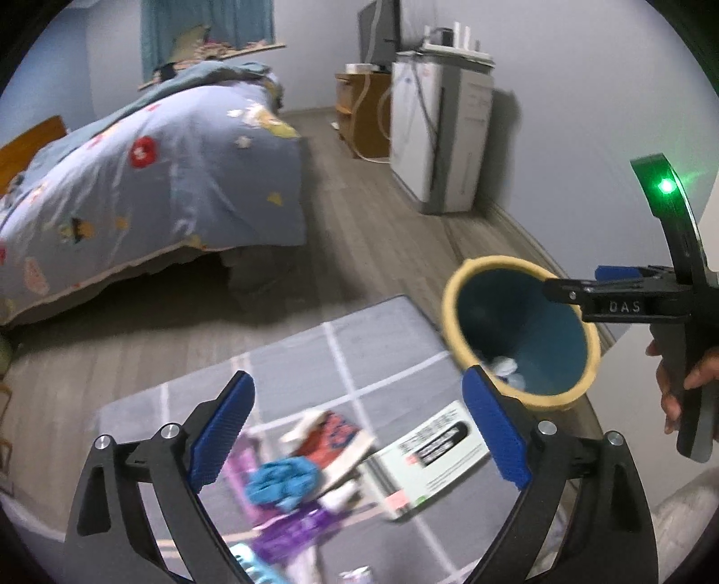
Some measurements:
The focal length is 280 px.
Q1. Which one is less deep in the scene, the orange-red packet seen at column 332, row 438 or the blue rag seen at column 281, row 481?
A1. Should be the blue rag.

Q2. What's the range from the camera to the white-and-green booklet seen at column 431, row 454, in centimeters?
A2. About 23.7 centimeters.

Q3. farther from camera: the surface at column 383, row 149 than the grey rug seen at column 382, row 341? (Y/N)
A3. Y

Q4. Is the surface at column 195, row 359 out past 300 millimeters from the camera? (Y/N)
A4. Y

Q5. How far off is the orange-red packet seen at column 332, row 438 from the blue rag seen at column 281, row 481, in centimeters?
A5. Roughly 7.0 centimeters in a straight line.

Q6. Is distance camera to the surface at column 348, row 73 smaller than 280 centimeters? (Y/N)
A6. Y

